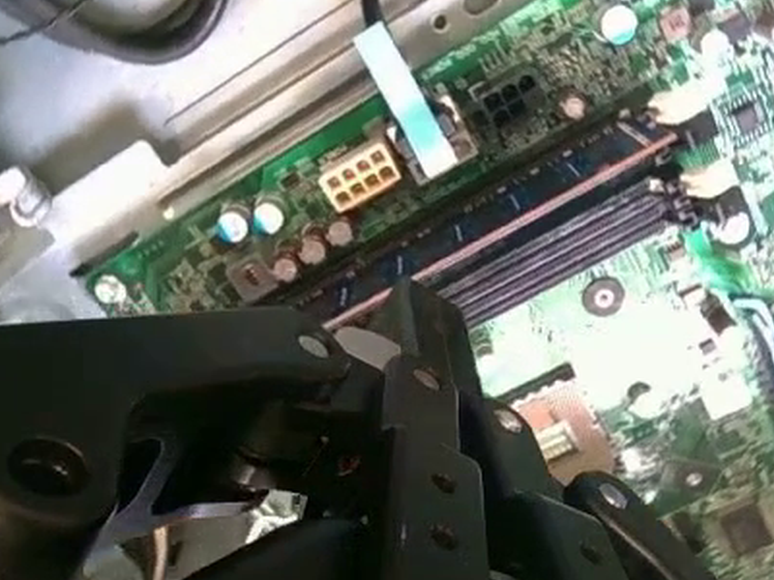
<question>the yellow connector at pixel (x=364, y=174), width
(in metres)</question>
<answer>0.012m</answer>
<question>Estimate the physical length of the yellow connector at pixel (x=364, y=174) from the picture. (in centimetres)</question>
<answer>1.9cm</answer>
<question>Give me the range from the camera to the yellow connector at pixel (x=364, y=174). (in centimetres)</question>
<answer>18.8cm</answer>
